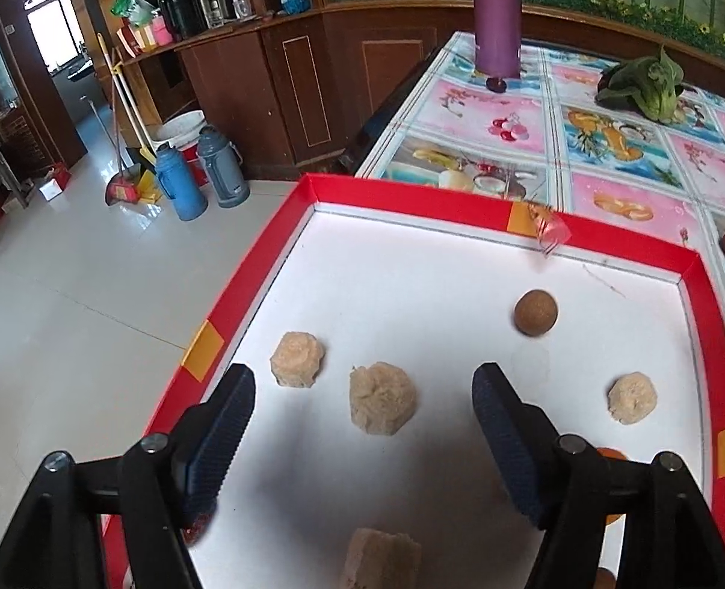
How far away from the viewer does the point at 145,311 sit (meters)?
1.212
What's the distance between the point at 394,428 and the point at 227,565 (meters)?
0.094
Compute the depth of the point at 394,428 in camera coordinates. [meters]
0.144
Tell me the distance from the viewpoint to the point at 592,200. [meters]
0.234
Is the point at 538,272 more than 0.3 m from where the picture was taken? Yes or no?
No
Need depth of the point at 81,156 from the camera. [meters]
2.440
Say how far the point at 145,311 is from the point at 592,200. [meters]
1.394
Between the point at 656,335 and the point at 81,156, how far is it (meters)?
3.736
